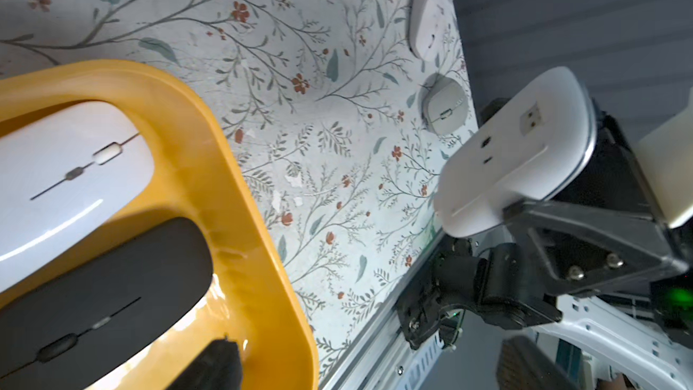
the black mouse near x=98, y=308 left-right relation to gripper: left
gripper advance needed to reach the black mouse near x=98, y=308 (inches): 2.7
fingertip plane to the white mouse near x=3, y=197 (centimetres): 7.2
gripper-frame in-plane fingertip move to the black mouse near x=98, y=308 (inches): left by 5.4 and down by 2.4
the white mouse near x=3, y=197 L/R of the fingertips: left
